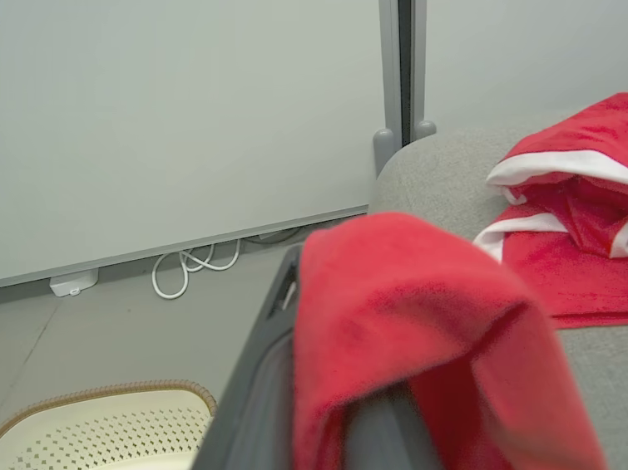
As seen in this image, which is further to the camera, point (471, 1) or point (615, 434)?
point (471, 1)

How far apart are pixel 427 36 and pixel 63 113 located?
609 mm

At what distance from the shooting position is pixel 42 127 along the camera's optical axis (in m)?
0.671

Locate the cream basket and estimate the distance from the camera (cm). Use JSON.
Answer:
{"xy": [100, 394], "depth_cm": 49.2}

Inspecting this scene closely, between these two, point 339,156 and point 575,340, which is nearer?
point 575,340

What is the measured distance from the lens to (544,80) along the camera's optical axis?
717 mm

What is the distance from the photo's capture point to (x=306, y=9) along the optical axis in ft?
2.016

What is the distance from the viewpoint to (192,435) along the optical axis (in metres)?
0.538

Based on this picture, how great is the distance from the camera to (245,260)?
2.947ft

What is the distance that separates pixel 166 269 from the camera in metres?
0.911

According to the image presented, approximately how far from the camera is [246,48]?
2.092ft

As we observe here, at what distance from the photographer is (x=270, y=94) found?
0.686 meters

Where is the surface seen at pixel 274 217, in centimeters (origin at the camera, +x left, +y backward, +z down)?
(8.3, -84.1, -3.5)

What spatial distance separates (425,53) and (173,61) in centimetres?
41.0

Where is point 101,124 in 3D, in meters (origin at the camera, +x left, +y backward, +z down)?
(0.357, -0.681, -0.186)

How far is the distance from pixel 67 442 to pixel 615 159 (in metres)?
0.664

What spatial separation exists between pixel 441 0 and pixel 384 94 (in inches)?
6.52
